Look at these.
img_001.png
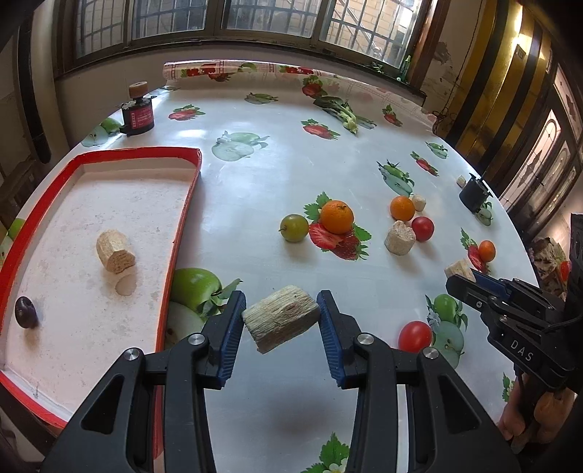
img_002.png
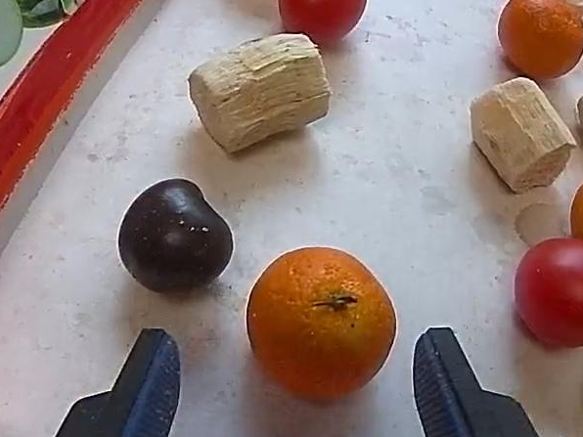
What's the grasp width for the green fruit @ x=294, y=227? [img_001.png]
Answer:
2.7 cm
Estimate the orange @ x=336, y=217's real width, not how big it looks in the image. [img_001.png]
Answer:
3.7 cm
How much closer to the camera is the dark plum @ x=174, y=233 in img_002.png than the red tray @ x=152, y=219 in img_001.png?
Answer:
6.1 cm
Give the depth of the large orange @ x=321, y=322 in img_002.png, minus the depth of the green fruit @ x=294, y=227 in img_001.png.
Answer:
-7.9 cm
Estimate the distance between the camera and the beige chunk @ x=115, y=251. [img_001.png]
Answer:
14.3 cm
